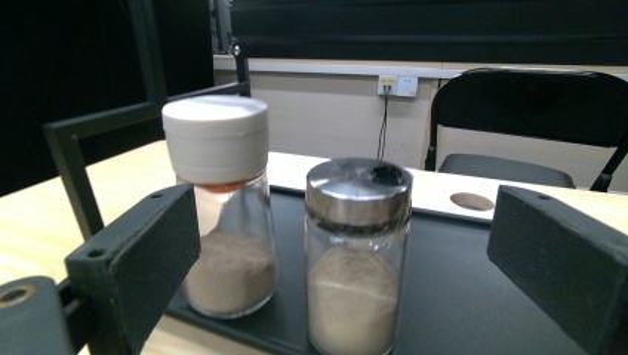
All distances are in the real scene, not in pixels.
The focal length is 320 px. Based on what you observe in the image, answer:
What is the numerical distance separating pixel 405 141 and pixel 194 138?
1.543m

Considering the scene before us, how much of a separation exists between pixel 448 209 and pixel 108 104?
1487mm

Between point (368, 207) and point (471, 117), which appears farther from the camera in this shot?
point (471, 117)

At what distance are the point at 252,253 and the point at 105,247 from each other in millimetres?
146

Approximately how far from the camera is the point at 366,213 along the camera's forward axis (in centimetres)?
14.9

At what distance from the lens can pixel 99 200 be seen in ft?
1.368

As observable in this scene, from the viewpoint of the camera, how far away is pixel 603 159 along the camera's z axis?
4.418 ft

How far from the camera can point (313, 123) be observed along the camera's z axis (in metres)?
1.741

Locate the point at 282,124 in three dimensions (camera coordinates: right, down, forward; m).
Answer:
(-0.170, -0.305, 1.811)

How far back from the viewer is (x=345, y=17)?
29.4 cm

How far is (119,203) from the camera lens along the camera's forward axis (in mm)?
414

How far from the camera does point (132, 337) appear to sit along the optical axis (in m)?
0.064

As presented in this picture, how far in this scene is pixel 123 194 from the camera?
17.39 inches

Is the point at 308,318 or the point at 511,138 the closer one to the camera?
the point at 308,318

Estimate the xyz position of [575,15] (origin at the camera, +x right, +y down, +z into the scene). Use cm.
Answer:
(19.5, -12.2, 23.8)

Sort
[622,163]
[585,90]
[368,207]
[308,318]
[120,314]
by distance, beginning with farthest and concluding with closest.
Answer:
[622,163], [585,90], [308,318], [368,207], [120,314]

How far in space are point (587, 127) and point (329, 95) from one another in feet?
3.584

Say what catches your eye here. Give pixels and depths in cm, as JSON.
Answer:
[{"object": "black chair", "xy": [525, 126], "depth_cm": 85.2}, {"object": "metal-lid jar", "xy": [357, 256], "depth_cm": 15.6}, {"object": "white-lid jar", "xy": [222, 203], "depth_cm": 18.3}]
